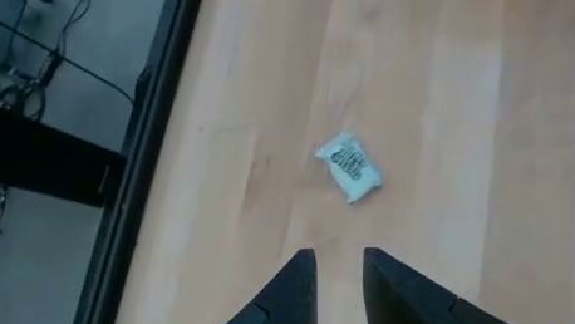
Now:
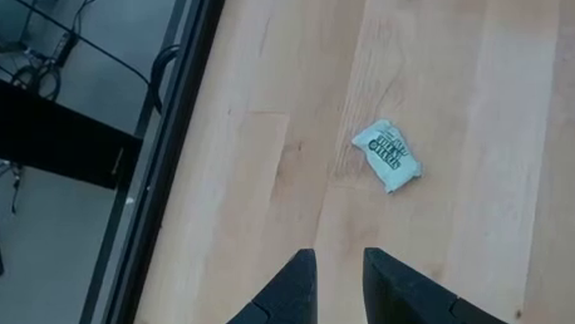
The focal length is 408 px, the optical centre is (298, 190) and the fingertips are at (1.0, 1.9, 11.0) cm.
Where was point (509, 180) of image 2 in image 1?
[462, 187]
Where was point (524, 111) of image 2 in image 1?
[473, 122]
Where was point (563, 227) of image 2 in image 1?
[514, 230]
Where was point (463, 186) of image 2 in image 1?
[420, 195]
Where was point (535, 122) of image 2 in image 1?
[484, 133]
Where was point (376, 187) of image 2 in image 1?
[339, 198]
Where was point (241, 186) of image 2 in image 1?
[213, 200]
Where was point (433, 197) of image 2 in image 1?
[393, 206]
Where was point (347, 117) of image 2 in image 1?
[311, 131]
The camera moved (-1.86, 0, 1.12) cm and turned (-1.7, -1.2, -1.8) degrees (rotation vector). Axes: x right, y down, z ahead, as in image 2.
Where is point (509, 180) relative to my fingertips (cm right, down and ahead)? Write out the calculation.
In image 1: (462, 187)
Lens distortion: small
Without the rotation = (462, 187) rotated by (1.7, 1.2, 1.8) degrees = (472, 180)
Disparity in x = 472 - 509 = -37 px
Pixels from centre = 472 - 298 = 174 px
Depth = (focal length * move right - pixels from centre * move ahead) / disparity = (408 * (-1.86) - 174 * 1.12) / (-37) = (-758.88 - 194.88) / (-37) = -953.76 / (-37) = 25.8 cm
Right of the camera = (x - centre x) * depth / focal length = (509 - 298) * 25.8 / 408 = 13.3 cm
Down from the camera = (y - centre y) * depth / focal length = (180 - 190) * 25.8 / 408 = -0.6 cm
Offset = (right, down, depth) - fingertips = (13.3, -0.6, 25.8) - (1.0, 1.9, 11.0) = (12.3, -2.5, 14.8) cm
Is that point where the fingertips would close? no
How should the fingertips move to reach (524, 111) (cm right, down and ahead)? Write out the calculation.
In image 1: (473, 122)
Lens distortion: small
Without the rotation = (473, 122) rotated by (1.7, 1.2, 1.8) degrees = (486, 115)
Disparity in x = 486 - 524 = -38 px
Pixels from centre = 486 - 298 = 188 px
Depth = (focal length * move right - pixels from centre * move ahead) / disparity = (408 * (-1.86) - 188 * 1.12) / (-38) = (-758.88 - 210.56) / (-38) = -969.44 / (-38) = 25.5 cm
Right of the camera = (x - centre x) * depth / focal length = (524 - 298) * 25.5 / 408 = 14.1 cm
Down from the camera = (y - centre y) * depth / focal length = (111 - 190) * 25.5 / 408 = -4.9 cm
Offset = (right, down, depth) - fingertips = (14.1, -4.9, 25.5) - (1.0, 1.9, 11.0) = (13.1, -6.8, 14.5) cm
Is that point where the fingertips would close? no
